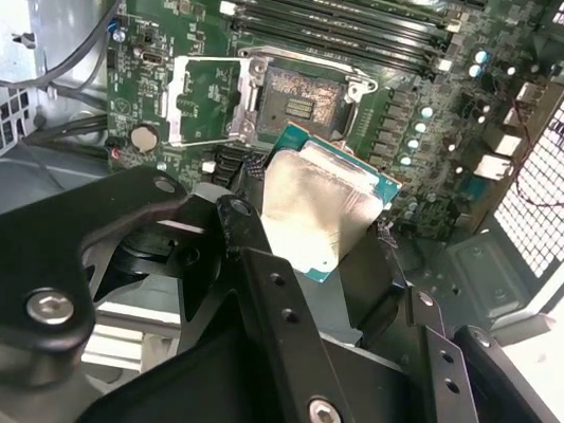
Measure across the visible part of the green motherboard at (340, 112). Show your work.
Actual size ≈ 29.6 cm
Edges: (109, 112), (504, 112)
Size in the image = 504 − 109 = 395 px
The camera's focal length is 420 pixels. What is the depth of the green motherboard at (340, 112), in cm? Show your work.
Depth = focal length × actual size / size in the image = 420 × 29.6 / 395 = 31.5 cm
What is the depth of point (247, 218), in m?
0.11
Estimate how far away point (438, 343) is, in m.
0.10
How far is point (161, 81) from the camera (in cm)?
30.7
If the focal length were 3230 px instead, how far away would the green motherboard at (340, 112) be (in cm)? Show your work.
Depth = focal length × actual size / size in the image = 3230 × 29.6 / 395 = 242.0 cm
